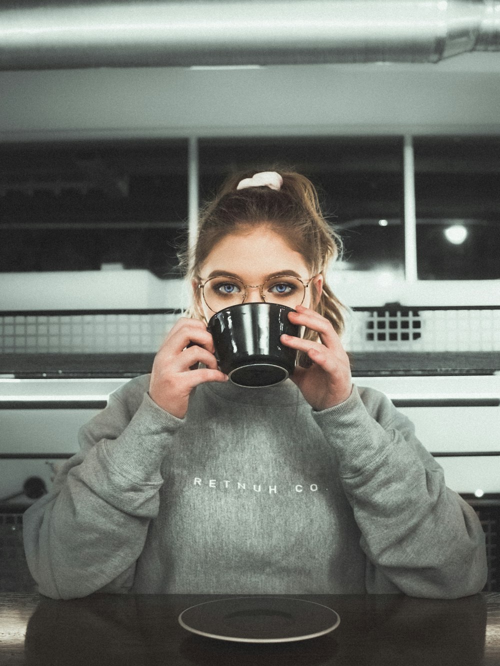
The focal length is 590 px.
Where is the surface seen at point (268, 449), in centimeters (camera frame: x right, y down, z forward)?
(3, 21, 109)

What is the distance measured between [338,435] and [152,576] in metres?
0.46

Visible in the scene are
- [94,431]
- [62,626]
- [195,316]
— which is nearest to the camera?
[62,626]

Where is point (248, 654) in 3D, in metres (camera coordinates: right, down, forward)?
(0.00, 0.30, 0.55)

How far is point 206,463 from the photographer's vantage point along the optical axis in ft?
3.50

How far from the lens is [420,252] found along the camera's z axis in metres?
2.23

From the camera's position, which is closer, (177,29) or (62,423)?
(177,29)

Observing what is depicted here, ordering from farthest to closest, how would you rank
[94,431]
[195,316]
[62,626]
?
[195,316] → [94,431] → [62,626]

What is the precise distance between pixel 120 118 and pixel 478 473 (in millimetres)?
1950

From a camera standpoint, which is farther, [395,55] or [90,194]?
[90,194]

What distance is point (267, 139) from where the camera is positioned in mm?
2348

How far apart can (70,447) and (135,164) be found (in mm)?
1136

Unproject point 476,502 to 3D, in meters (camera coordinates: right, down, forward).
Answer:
(0.85, 0.64, 2.22)

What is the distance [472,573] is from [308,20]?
1.12 m

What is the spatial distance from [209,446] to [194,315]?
0.29 meters

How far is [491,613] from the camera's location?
69 cm

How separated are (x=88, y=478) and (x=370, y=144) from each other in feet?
6.21

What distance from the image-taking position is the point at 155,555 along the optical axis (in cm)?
104

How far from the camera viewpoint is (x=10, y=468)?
2.27 metres

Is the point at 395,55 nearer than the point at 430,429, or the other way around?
the point at 395,55

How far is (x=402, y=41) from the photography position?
1.29 metres

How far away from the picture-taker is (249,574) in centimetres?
101

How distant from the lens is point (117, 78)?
2344mm
